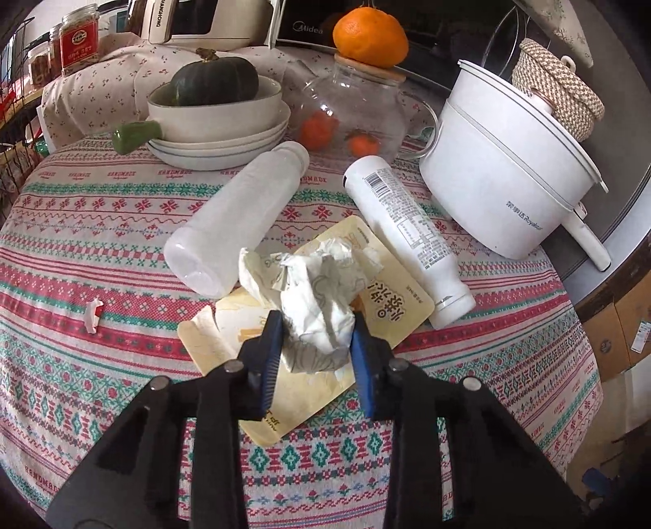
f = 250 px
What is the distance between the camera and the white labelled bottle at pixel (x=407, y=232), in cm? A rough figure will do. 18 centimeters
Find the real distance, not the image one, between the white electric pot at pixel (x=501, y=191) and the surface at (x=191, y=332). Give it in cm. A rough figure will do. 29 centimeters
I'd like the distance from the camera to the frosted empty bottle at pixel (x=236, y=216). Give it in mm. 153 millimeters
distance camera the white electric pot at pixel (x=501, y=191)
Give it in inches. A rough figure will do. 8 inches
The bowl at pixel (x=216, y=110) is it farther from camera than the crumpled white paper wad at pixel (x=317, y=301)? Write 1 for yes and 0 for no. 1
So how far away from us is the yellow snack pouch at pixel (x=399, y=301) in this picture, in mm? 161 millimeters
